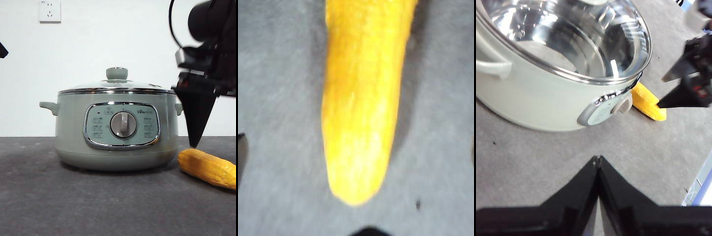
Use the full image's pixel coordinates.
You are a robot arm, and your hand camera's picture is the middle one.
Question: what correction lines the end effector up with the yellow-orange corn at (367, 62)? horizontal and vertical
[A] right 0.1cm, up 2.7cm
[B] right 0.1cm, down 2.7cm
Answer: [A] right 0.1cm, up 2.7cm

